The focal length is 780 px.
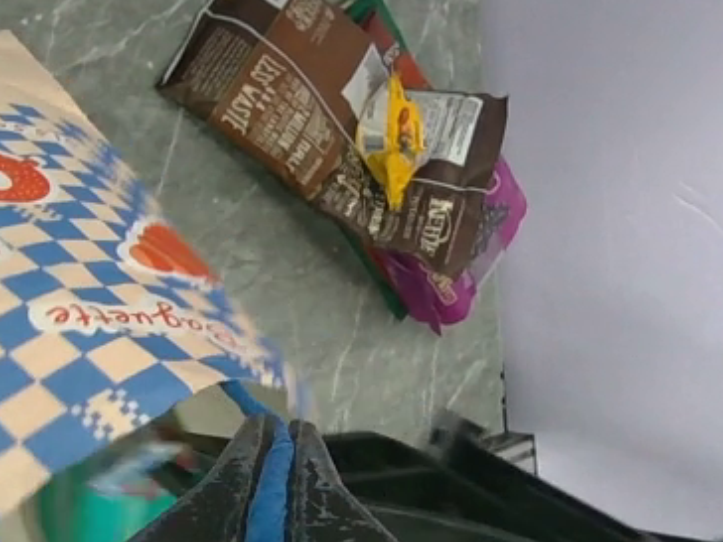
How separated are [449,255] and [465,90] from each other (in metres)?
0.298

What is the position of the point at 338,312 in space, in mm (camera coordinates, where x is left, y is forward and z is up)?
(21, 693, -38)

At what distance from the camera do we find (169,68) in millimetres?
572

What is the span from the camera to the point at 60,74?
1.681 feet

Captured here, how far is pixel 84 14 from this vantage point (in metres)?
0.529

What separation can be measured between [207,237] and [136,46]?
0.144m

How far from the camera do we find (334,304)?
0.691m

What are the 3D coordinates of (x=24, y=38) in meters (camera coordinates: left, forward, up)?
(0.215, 0.497, 0.148)

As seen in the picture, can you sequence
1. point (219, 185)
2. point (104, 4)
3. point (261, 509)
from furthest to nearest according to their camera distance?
point (219, 185) > point (104, 4) > point (261, 509)

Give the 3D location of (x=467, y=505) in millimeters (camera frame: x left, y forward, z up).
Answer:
(-30, 217, -66)

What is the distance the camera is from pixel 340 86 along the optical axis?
64.5 cm

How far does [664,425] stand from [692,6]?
16.51 inches

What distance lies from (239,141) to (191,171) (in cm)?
4.2

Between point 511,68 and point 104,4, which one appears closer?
point 104,4

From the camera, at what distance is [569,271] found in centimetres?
88.5

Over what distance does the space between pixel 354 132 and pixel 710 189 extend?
37.4 centimetres

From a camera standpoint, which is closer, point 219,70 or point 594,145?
point 219,70

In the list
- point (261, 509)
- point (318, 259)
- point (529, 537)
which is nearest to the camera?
point (261, 509)

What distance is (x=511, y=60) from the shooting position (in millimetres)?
923

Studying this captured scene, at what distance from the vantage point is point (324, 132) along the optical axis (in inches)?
24.68

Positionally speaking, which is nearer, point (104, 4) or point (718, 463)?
point (104, 4)

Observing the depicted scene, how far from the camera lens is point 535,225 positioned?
0.910 m

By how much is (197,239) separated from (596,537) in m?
0.441
